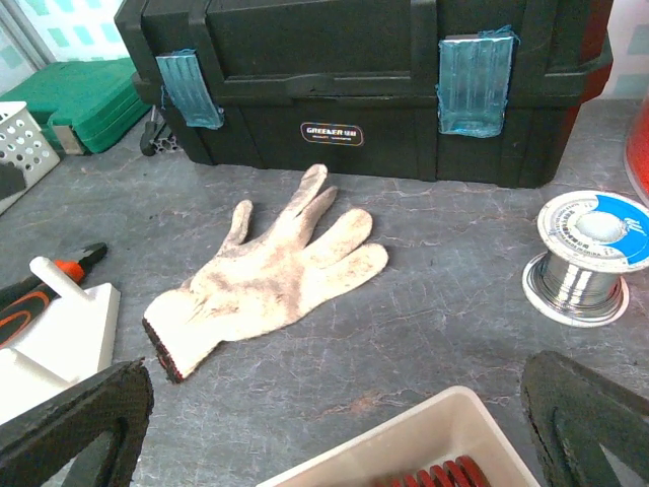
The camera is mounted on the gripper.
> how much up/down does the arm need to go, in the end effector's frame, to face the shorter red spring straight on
A correction of 11.8 cm down.
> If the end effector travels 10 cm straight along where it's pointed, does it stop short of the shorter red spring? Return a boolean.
False
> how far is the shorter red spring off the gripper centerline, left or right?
Should be 6.9 cm to the right.
